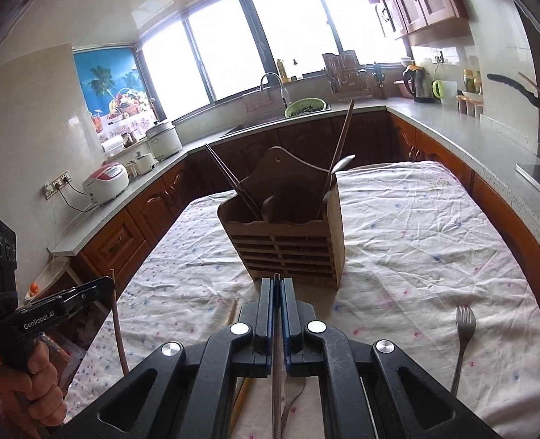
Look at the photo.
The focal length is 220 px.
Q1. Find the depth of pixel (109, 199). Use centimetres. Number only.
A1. 113.4

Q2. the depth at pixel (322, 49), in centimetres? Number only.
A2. 153.2

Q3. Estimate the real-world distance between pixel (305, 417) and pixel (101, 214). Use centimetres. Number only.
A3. 129.5

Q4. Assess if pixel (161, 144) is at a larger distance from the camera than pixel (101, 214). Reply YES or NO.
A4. YES

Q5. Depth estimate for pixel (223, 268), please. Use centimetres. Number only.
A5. 40.2

